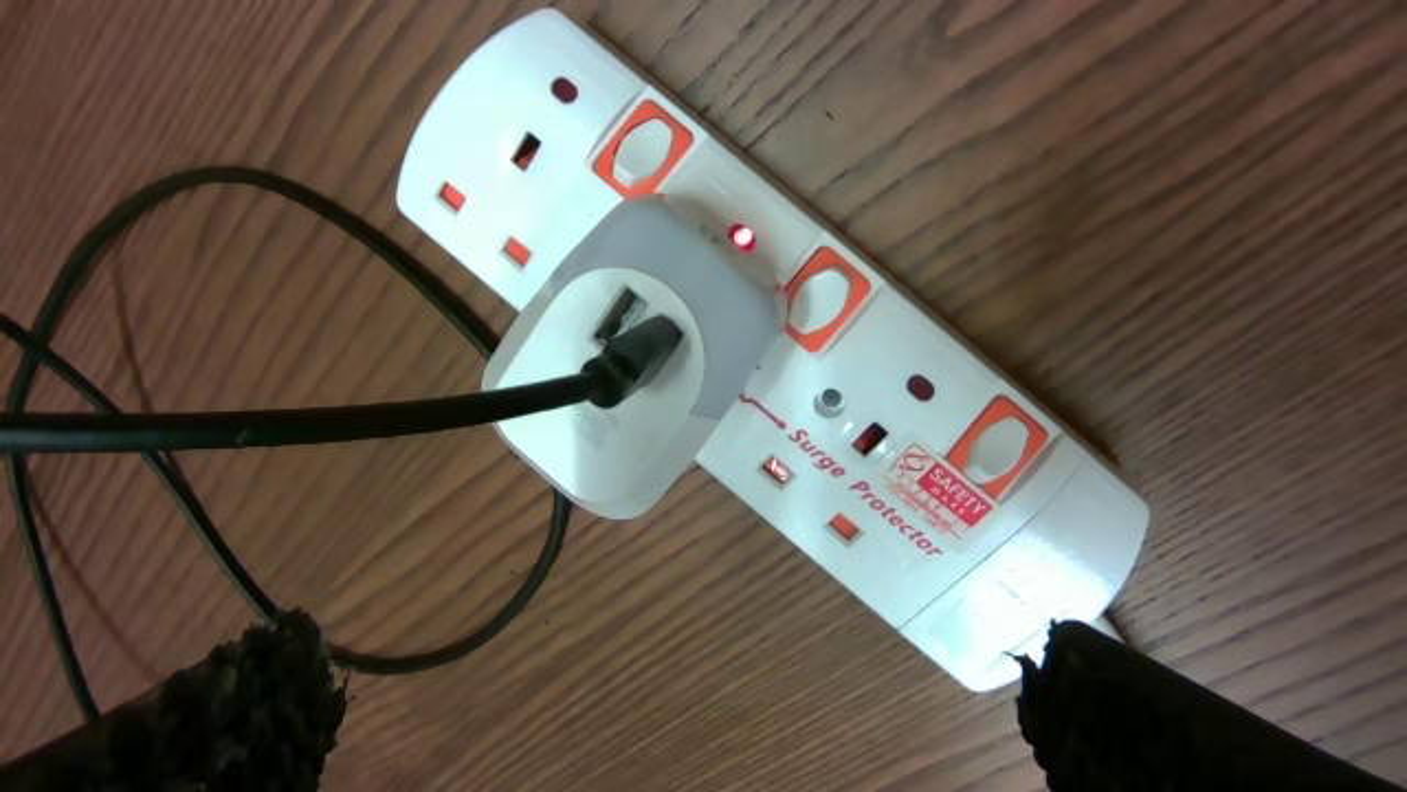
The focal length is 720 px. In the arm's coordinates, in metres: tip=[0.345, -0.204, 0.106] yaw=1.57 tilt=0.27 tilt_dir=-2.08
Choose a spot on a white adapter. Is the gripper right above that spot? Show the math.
White adapter: pixel (643, 271)
Going straight down, the gripper lands at: (782, 432)
Gap right in the image ≈ -0.025 m
Gap up in the image ≈ 0.043 m
Image right, in the arm's axes = (cos(yaw), sin(yaw)) = (cos(1.57), sin(1.57)) = (0.001, 1.000)
Image up, in the arm's axes = (-sin(yaw), cos(yaw)) = (-1.000, 0.001)
Move = gap right × image right + gap up × image up = -0.025 × (0.001, 1.000) + 0.043 × (-1.000, 0.001) = (-0.043, -0.025) m
Target = tip + move = (0.345, -0.204) + (-0.043, -0.025) = (0.302, -0.229) m
Length of the move = √((-0.043)² + (-0.025)²) = 0.050 m
Lined up (within 0.02 m)? 0.050 ≥ 0.02, so no
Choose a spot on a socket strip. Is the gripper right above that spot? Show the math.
Socket strip: pixel (887, 449)
Going straight down, the gripper lands at: (782, 432)
Gap right in the image ≈ 0.026 m
Gap up in the image ≈ -0.002 m
Image right, in the arm's axes = (cos(yaw), sin(yaw)) = (cos(1.57), sin(1.57)) = (0.001, 1.000)
Image up, in the arm's axes = (-sin(yaw), cos(yaw)) = (-1.000, 0.001)
Move = gap right × image right + gap up × image up = 0.026 × (0.001, 1.000) + (-0.002) × (-1.000, 0.001) = (0.002, 0.026) m
Target = tip + move = (0.345, -0.204) + (0.002, 0.026) = (0.347, -0.178) m
Length of the move = √(0.002² + 0.026²) = 0.026 m
Lined up (within 0.02 m)? 0.026 ≥ 0.02, so no
